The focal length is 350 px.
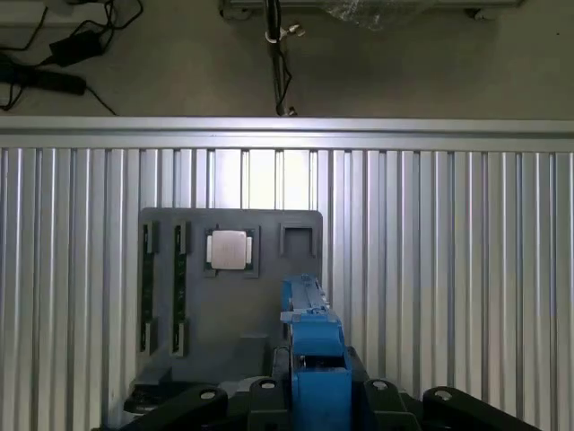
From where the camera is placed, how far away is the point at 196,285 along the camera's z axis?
395 millimetres

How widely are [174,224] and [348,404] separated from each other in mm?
305

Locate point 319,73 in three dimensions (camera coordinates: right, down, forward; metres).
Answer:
(0.118, -0.517, 1.243)

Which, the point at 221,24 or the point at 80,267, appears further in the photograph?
the point at 221,24

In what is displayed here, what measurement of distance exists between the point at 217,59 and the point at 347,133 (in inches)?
40.35

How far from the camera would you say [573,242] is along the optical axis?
40.8cm

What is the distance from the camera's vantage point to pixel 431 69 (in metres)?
1.252

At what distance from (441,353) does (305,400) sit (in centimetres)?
36.1

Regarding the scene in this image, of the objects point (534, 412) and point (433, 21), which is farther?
point (433, 21)

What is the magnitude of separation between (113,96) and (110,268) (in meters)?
1.069

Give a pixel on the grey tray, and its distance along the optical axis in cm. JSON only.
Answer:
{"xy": [269, 310], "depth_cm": 39.5}

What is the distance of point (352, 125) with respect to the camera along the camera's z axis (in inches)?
16.05

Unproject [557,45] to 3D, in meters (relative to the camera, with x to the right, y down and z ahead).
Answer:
(0.979, -0.629, 1.263)

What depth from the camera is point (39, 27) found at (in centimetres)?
123.9

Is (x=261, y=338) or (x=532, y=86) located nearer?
(x=261, y=338)

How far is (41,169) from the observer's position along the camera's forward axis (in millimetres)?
408

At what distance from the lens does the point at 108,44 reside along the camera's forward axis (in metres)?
1.253

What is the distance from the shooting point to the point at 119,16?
4.139 ft
